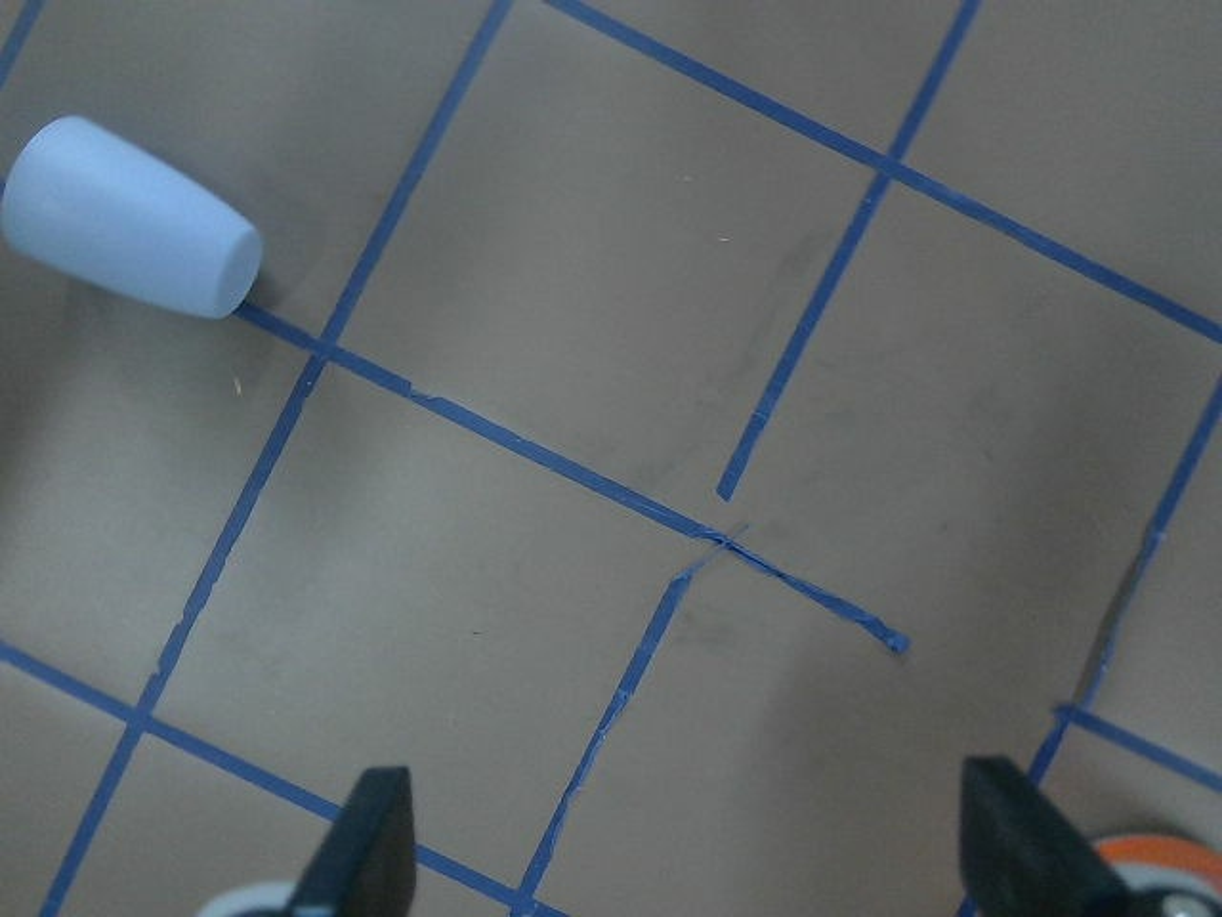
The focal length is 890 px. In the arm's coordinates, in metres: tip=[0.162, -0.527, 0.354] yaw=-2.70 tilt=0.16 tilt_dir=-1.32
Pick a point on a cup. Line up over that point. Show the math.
Cup: pixel (96, 209)
Going straight down, the gripper lands at: (624, 595)
Gap right in the picture: about -0.259 m
Gap up in the picture: about 0.202 m
Picture right, in the arm's axes = (cos(yaw), sin(yaw)) = (cos(-2.70), sin(-2.70)) = (-0.904, -0.427)
Picture up, in the arm's axes = (-sin(yaw), cos(yaw)) = (0.427, -0.904)
Move = gap right * picture right + gap up * picture up = -0.259 * (-0.904, -0.427) + 0.202 * (0.427, -0.904) = (0.320, -0.072) m
New position = tip + move = (0.162, -0.527) + (0.320, -0.072) = (0.482, -0.599) m
Length of the move = sqrt(0.320^2 + (-0.072)^2) = 0.328 m
Lined up before moving (within 0.02 m)? 0.328 >= 0.02, so no
